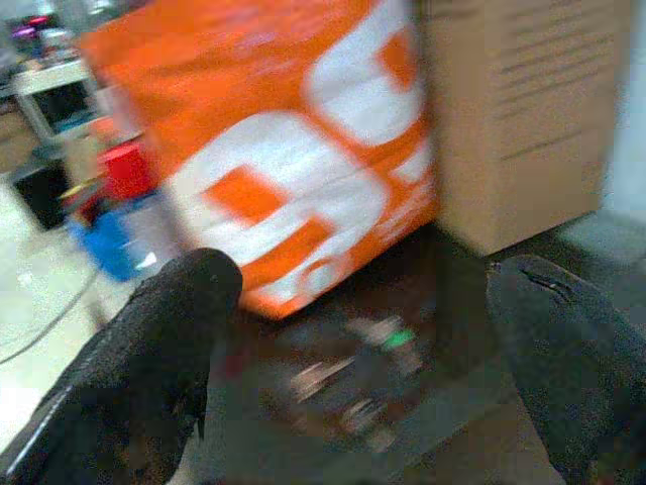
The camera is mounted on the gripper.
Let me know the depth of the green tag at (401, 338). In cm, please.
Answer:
Approx. 41.5 centimetres
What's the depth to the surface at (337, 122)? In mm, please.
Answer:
Approx. 393 millimetres
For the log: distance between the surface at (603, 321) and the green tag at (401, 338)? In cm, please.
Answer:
Approx. 35.8 centimetres
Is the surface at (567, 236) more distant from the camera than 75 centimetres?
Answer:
No
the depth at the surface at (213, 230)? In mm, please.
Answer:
Approx. 415 millimetres
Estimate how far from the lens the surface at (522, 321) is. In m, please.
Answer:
Approx. 0.085 metres
